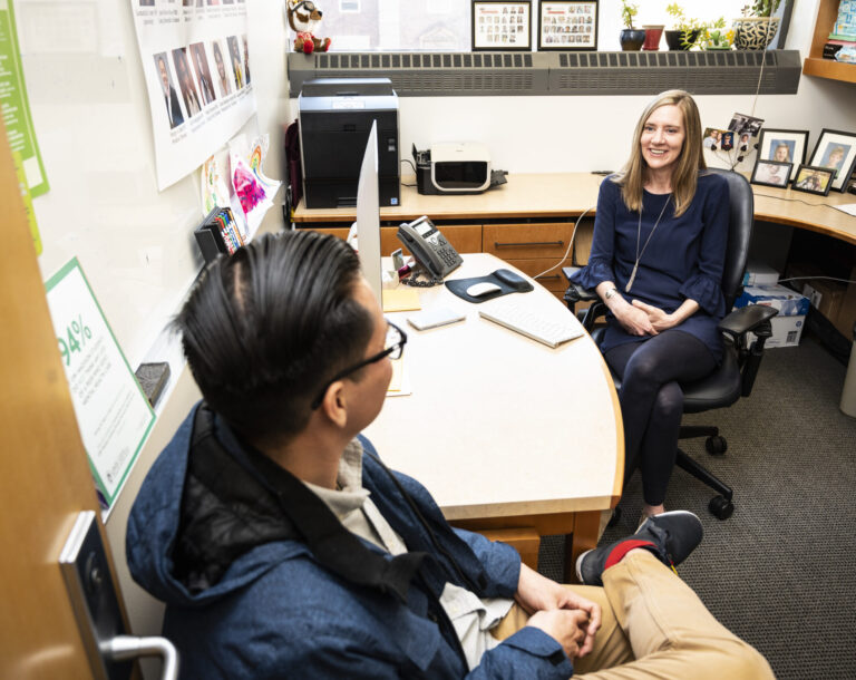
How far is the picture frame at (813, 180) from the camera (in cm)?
320.7
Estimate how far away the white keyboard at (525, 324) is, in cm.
186.6
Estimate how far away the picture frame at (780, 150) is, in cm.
340.0
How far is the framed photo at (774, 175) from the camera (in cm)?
334.0
